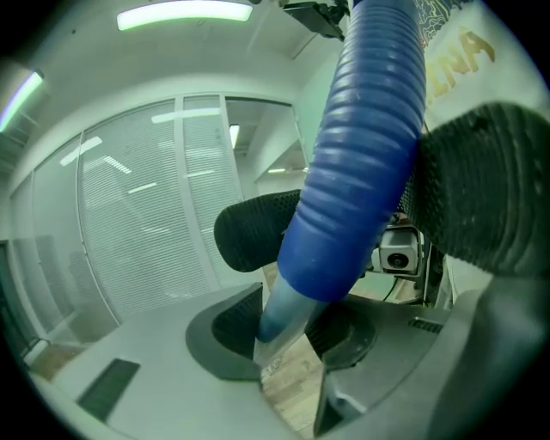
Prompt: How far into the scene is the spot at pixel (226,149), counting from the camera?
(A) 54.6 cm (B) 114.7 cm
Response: (B) 114.7 cm

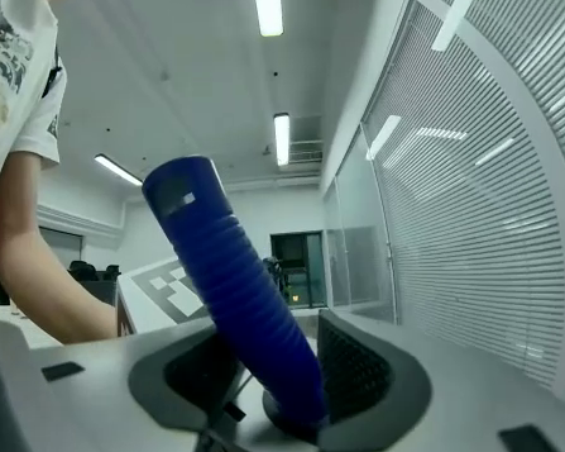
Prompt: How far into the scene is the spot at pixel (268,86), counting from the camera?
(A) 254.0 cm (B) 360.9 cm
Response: (A) 254.0 cm

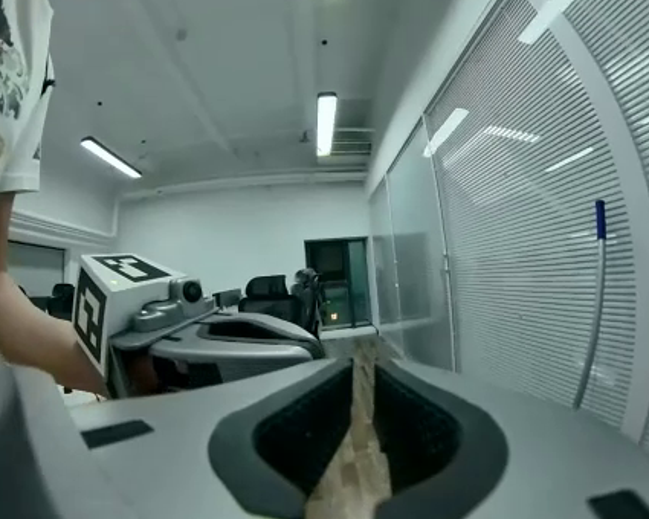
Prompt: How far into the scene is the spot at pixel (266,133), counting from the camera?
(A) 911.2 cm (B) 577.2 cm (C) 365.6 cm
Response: (C) 365.6 cm

